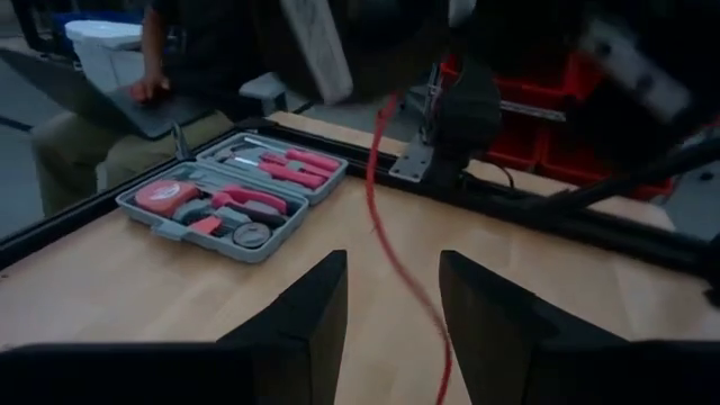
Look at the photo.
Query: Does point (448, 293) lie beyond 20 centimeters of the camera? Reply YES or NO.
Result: NO
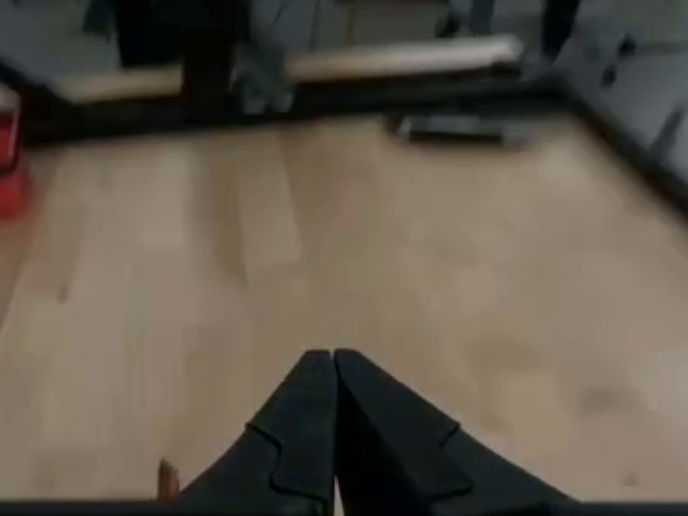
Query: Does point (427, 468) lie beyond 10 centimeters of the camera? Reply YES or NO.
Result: NO
